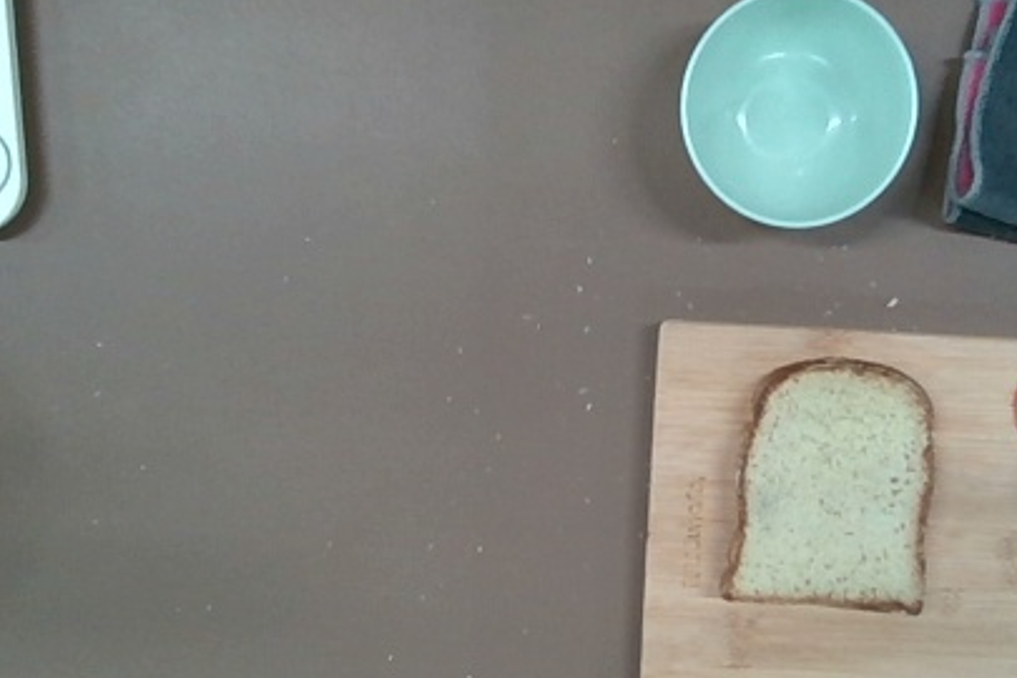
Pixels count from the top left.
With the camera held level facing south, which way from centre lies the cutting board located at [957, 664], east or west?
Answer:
west
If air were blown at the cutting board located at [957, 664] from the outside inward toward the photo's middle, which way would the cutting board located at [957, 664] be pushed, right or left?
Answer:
left
